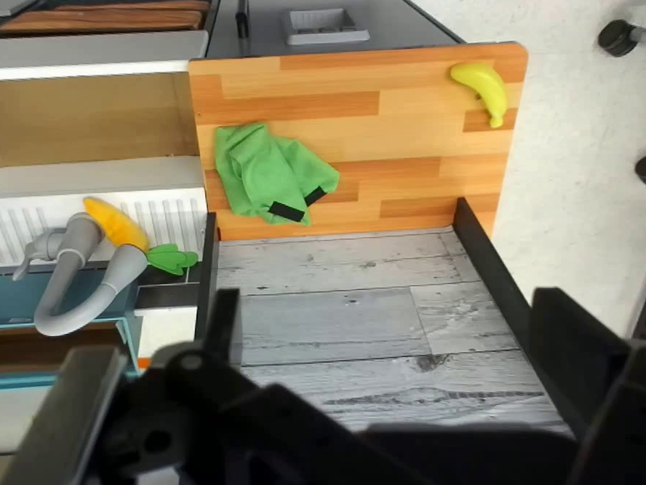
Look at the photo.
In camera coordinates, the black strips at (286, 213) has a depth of 26.2 inches.
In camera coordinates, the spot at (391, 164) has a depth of 26.4 inches.
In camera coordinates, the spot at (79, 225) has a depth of 27.8 inches.
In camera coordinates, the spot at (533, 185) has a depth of 53.0 inches.
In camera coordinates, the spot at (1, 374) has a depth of 24.7 inches.
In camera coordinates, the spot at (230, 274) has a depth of 25.7 inches.
